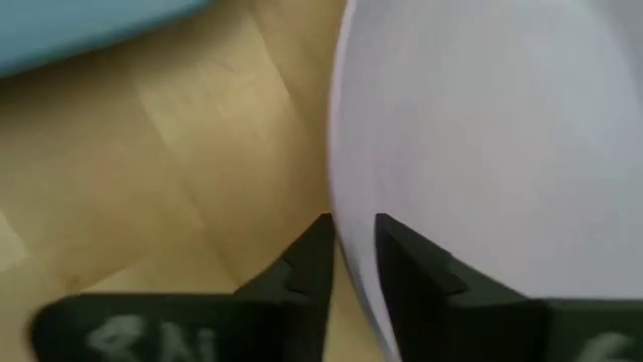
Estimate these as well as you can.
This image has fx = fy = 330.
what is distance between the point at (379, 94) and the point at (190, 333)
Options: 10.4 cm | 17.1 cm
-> 10.4 cm
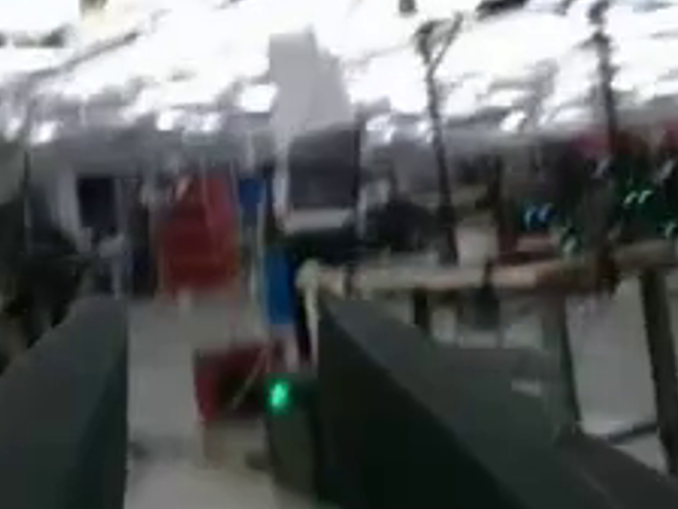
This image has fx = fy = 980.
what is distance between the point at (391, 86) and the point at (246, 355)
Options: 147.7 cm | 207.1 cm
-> 147.7 cm
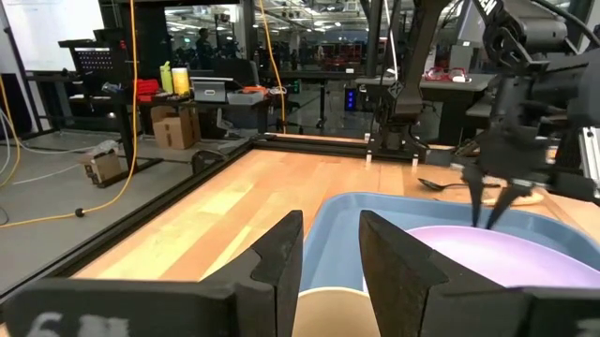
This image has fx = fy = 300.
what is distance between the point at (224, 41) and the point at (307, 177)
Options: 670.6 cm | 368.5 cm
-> 368.5 cm
